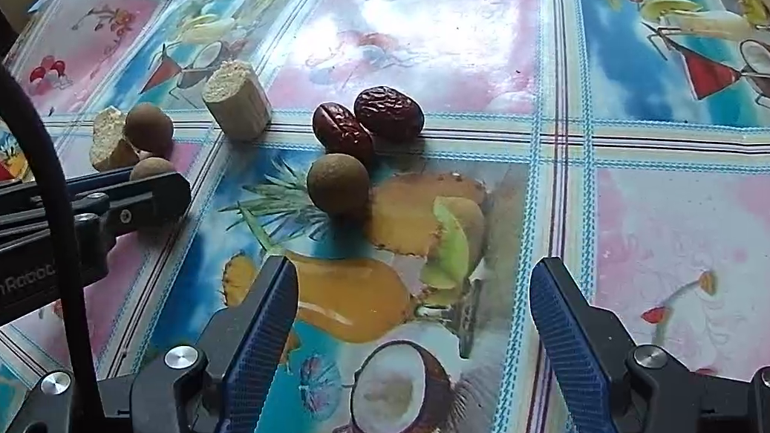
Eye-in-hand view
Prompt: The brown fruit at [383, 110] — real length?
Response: It measures roughly 2.8 centimeters.

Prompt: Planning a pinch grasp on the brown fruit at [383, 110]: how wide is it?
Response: Probably around 1.9 centimeters.

